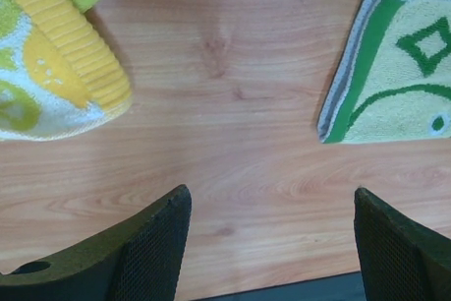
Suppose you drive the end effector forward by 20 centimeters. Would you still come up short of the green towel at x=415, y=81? No
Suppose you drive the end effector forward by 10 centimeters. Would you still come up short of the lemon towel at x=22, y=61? No
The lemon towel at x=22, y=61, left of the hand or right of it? Left
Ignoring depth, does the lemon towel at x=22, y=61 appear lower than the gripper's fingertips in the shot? No
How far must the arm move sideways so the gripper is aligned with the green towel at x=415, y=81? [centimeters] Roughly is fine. 9 centimeters to the right
